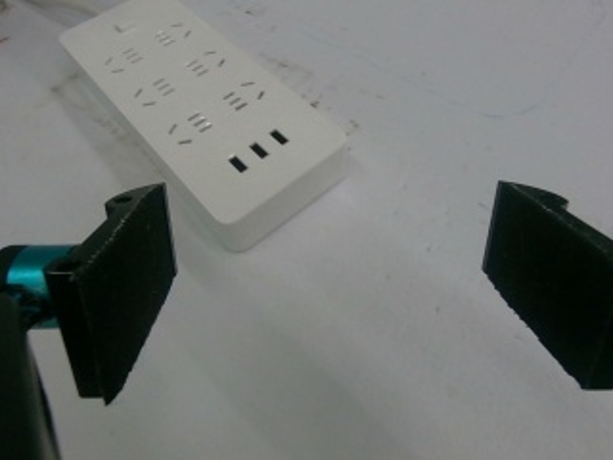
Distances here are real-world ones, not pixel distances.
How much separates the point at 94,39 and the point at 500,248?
0.29m

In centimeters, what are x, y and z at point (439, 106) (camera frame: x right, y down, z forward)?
(8.6, -8.0, 27.2)

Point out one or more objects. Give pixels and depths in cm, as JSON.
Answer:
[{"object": "power strip", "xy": [204, 110], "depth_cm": 23.9}]

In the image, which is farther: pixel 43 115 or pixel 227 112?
pixel 43 115

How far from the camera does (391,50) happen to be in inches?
11.89

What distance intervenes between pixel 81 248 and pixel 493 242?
0.10m

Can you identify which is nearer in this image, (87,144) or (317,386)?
(317,386)

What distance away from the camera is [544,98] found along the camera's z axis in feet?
0.88

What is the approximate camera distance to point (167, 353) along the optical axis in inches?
7.87

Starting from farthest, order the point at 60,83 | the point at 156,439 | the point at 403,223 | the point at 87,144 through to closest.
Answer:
1. the point at 60,83
2. the point at 87,144
3. the point at 403,223
4. the point at 156,439

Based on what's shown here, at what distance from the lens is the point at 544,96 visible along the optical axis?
0.886 feet

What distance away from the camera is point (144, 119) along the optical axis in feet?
0.78

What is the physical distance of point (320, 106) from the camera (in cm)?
27.9

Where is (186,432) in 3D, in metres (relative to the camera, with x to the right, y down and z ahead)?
(-0.053, 0.090, 0.182)

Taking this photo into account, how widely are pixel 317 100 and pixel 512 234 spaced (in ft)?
0.68

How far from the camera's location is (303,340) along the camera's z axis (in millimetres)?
201

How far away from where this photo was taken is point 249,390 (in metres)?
0.19

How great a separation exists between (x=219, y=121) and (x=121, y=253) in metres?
0.16
